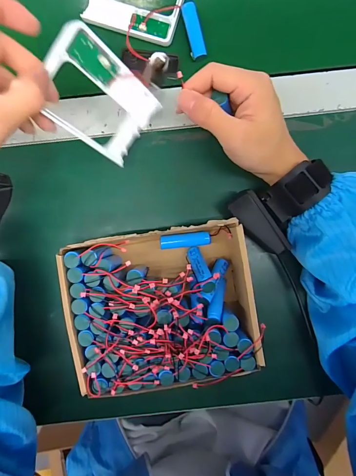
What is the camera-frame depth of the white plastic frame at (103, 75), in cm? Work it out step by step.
Edges: (45, 57), (147, 125)
Actual size parallel to the image plane ≈ 10.1 cm
Size in pixels = √((147 - 45)² + (125 - 57)²) = 123 px
Focal length ≈ 290 px
Depth = focal length × actual size / size in pixels = 290 × 10.1 / 123 = 23.8 cm
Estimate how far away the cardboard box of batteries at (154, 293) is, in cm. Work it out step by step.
Edges: (66, 325), (254, 296)
Actual size parallel to the image plane ≈ 18.6 cm
Size in pixels = √((254 - 66)² + (325 - 296)²) = 190 px
Depth = focal length × actual size / size in pixels = 290 × 18.6 / 190 = 28.4 cm
